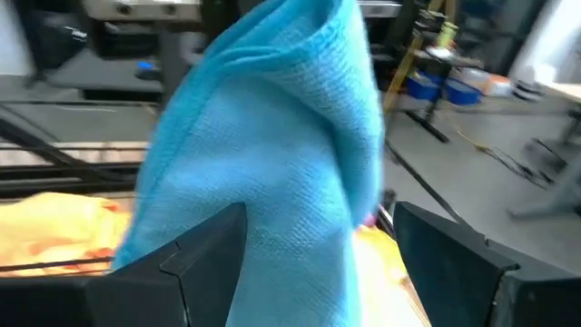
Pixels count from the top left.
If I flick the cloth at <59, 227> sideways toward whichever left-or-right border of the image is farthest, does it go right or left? Right
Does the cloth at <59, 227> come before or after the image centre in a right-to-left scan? After
